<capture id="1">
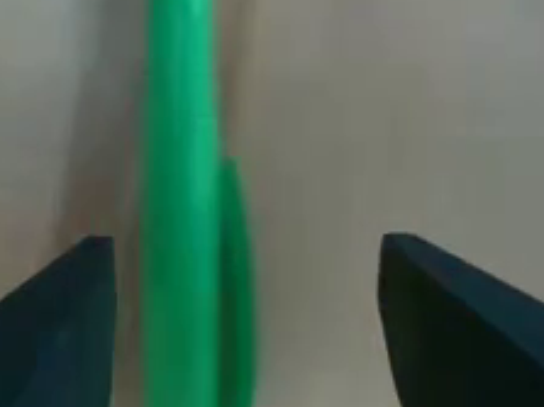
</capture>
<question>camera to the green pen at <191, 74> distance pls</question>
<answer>Roughly 115 mm.</answer>
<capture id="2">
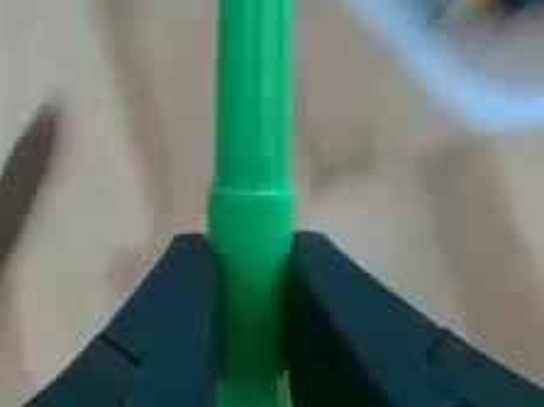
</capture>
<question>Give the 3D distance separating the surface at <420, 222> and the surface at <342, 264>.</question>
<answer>Roughly 105 mm.</answer>
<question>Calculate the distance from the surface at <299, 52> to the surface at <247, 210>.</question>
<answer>Roughly 121 mm.</answer>
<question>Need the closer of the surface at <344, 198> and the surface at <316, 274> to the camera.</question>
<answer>The surface at <316, 274>.</answer>
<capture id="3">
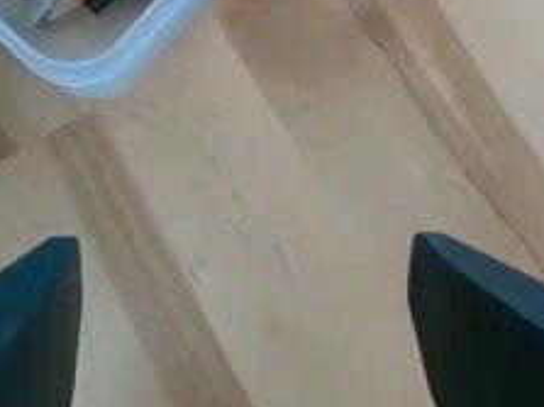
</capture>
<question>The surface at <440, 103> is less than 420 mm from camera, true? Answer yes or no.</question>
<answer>Yes.</answer>
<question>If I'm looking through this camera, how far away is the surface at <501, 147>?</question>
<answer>Roughly 226 mm.</answer>
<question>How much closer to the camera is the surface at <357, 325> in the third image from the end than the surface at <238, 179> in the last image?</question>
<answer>97 mm.</answer>
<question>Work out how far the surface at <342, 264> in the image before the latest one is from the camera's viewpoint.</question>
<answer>Roughly 96 mm.</answer>
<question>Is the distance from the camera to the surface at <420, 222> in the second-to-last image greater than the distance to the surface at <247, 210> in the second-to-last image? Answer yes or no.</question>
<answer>Yes.</answer>
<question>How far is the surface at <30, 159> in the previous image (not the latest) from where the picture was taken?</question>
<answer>Roughly 221 mm.</answer>
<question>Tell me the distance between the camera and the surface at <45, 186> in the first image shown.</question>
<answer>Roughly 121 mm.</answer>
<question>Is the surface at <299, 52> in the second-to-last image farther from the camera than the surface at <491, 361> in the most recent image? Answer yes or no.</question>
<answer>Yes.</answer>
